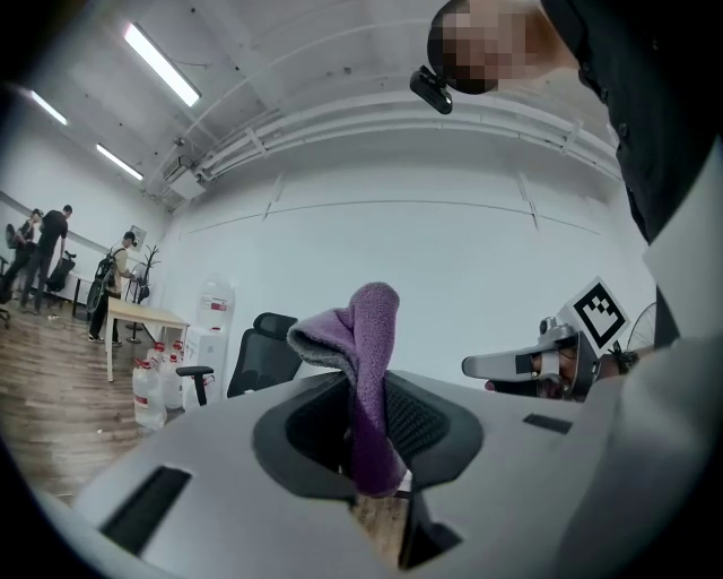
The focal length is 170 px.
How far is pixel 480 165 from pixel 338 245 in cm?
148.2

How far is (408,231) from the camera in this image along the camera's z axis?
1160 mm

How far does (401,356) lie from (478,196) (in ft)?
4.350

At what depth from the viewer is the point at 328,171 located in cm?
153.9

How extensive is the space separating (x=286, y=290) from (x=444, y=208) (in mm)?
1375

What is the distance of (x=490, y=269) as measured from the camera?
0.954 metres

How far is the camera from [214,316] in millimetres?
1255

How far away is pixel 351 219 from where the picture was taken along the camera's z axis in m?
1.303

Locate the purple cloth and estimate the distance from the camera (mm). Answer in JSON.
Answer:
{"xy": [367, 374], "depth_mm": 94}

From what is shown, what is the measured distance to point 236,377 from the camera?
95.6 cm

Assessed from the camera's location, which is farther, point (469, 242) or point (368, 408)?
point (469, 242)

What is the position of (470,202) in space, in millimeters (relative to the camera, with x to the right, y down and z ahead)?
(818, -665, 1090)

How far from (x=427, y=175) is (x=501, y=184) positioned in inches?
25.17

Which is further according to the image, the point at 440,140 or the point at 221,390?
the point at 440,140

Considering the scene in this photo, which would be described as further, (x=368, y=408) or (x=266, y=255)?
(x=266, y=255)

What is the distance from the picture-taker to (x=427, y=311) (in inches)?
39.62

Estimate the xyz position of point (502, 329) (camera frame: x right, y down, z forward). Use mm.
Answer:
(849, 240, 859)

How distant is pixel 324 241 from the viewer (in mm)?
1320
